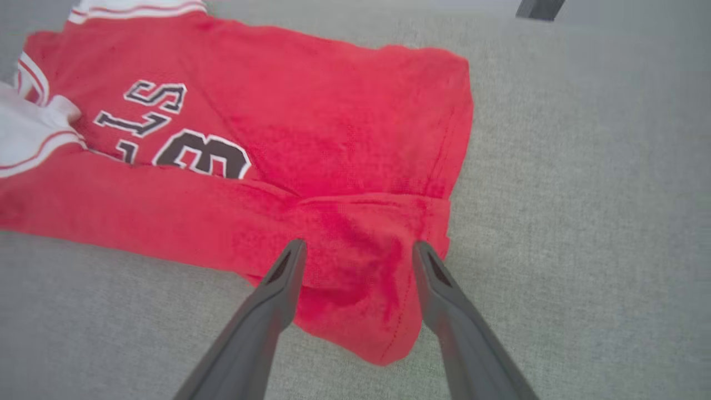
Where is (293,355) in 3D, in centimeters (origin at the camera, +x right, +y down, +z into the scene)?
(-3.8, 9.7, 16.9)

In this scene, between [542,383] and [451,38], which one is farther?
[451,38]

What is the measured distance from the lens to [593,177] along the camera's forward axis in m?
0.191

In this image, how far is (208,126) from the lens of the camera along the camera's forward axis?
21.2 cm

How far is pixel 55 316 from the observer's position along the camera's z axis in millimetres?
189

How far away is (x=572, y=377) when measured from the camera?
15.4cm

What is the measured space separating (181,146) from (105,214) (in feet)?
0.224

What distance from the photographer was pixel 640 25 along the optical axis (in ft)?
1.575

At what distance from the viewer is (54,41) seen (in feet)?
0.832

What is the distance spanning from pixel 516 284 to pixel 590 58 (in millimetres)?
221

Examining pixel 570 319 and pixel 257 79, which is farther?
pixel 257 79

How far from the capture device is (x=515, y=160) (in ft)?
0.649

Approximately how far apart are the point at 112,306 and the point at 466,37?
36.0 centimetres

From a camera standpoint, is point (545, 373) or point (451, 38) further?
point (451, 38)

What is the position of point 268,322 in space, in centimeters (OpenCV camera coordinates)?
(-2.3, 3.3, 7.2)

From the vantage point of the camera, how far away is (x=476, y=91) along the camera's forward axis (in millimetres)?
221

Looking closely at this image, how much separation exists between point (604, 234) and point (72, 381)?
1.245 ft

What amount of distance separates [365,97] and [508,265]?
154mm

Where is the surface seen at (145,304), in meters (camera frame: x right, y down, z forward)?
(-0.144, 0.072, 0.183)

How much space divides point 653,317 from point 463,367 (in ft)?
0.623

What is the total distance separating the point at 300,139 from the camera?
0.202 metres
